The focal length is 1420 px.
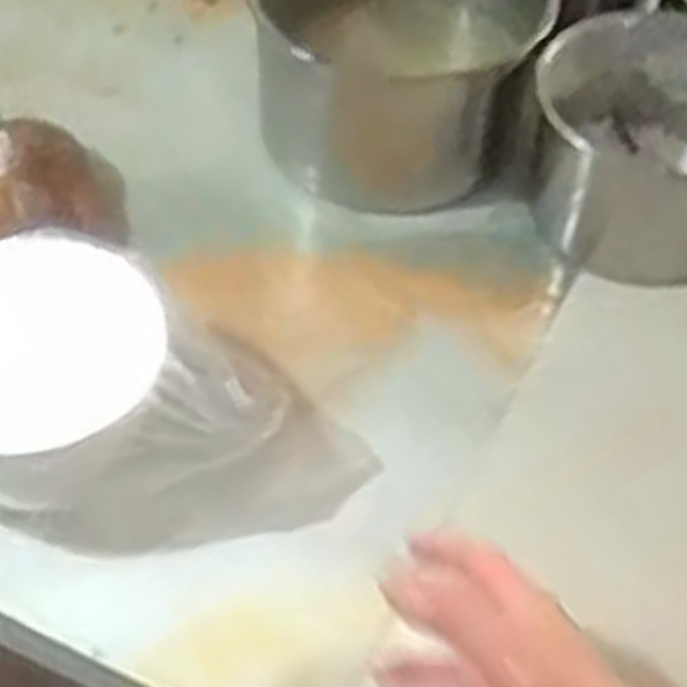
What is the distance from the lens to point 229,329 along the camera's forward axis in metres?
0.937

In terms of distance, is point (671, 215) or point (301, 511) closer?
point (301, 511)

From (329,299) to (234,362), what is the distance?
0.596ft

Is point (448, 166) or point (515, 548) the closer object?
point (515, 548)

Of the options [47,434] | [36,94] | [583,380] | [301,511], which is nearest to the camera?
[47,434]

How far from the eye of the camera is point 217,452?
0.752 meters

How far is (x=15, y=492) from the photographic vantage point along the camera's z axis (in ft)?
2.423

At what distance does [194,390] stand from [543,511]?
23.7cm

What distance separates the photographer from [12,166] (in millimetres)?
883

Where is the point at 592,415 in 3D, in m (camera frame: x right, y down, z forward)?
(0.156, 0.045, 0.902)

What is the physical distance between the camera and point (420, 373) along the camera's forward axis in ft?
2.837

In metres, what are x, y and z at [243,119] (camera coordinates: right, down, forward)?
(-0.073, -0.164, 1.033)

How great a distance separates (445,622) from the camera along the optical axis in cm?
62.1

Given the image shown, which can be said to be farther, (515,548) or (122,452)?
(515,548)

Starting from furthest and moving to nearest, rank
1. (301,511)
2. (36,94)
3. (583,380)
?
(36,94) → (583,380) → (301,511)

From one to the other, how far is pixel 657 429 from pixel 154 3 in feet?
1.725

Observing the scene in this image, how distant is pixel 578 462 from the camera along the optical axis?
34.86 inches

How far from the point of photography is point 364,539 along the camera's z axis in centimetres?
80.3

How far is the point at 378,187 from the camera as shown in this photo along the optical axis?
97.5 centimetres

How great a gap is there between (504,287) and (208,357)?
0.247m

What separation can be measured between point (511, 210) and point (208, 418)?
0.309 m

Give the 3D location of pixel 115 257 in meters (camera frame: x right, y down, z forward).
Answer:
(-0.131, -0.049, 0.805)

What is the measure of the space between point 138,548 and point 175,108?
1.324 ft
